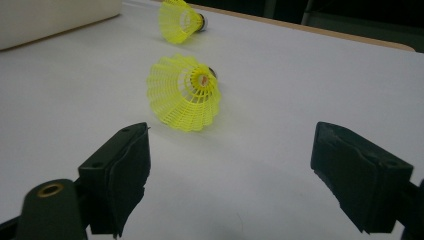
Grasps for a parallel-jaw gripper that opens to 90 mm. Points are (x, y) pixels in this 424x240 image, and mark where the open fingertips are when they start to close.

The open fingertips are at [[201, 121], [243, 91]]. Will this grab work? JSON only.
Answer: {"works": false, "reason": "slips"}

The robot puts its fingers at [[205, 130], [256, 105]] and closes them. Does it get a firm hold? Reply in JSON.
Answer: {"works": false, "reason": "misses"}

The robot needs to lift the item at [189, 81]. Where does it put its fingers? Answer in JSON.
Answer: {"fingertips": [[134, 96], [231, 94]]}

